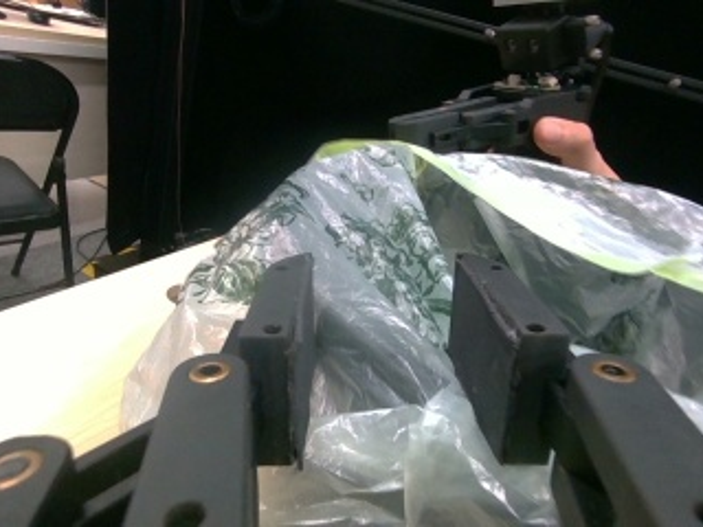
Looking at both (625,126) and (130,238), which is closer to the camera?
(625,126)

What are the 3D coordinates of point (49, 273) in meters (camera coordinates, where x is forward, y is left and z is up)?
(1.506, 0.982, -0.032)

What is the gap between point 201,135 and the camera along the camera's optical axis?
1.532 meters

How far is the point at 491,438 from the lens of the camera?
0.083 m

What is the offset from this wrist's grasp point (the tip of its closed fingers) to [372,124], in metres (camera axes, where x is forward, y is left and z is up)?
(1.174, -0.048, 0.384)

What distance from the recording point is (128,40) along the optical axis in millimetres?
1214

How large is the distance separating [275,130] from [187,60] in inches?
12.48

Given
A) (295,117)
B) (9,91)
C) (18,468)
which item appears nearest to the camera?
(18,468)

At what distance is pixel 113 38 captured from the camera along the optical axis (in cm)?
118.2

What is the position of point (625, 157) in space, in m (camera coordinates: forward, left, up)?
(1.073, -0.610, 0.238)

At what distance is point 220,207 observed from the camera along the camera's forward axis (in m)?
1.586

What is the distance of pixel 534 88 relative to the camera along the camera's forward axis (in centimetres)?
29.9

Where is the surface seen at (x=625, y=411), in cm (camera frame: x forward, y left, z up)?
(6.1, -3.5, -1.9)

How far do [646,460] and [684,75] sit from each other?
3.958 feet

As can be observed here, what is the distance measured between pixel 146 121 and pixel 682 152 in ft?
4.475

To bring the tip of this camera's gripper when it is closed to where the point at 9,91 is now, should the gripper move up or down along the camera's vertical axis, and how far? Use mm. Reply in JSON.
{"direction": "up", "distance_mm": 342}

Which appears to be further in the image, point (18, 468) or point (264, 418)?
point (264, 418)

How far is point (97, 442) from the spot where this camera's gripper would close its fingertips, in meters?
0.342

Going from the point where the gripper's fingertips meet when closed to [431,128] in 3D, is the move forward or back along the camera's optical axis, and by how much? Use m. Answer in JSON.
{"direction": "forward", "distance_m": 0.161}

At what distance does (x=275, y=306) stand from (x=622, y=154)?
3.916 ft

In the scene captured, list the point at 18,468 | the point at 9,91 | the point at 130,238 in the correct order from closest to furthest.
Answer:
the point at 18,468
the point at 9,91
the point at 130,238

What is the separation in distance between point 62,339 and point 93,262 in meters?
1.297

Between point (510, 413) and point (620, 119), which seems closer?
point (510, 413)

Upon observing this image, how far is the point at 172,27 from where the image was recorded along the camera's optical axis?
4.195 ft

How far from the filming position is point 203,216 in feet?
5.316

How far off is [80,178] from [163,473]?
192.8 cm

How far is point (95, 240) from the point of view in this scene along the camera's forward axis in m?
1.722
